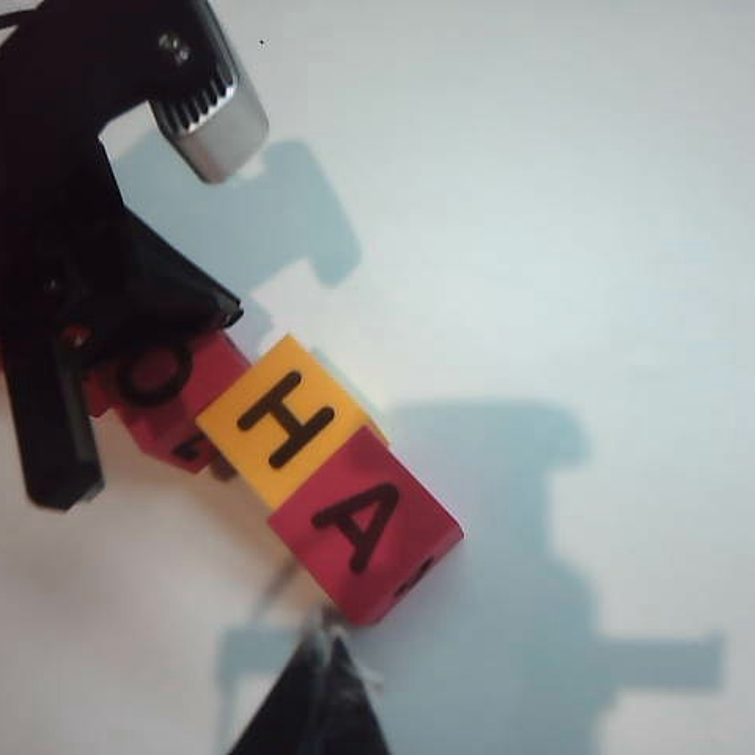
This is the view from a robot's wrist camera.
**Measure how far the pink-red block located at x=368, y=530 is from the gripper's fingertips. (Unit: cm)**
Estimated at 16.1 centimeters.

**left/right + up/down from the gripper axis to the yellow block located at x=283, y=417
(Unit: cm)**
Aligning the claw with the yellow block located at x=283, y=417 in the gripper's frame takes 3.6 centimeters to the left and 7.5 centimeters down.

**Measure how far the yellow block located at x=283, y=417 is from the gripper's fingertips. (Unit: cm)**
Estimated at 18.2 centimeters.

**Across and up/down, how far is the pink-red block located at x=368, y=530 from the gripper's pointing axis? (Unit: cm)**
Shift 0.2 centimeters to the left and 9.9 centimeters down.

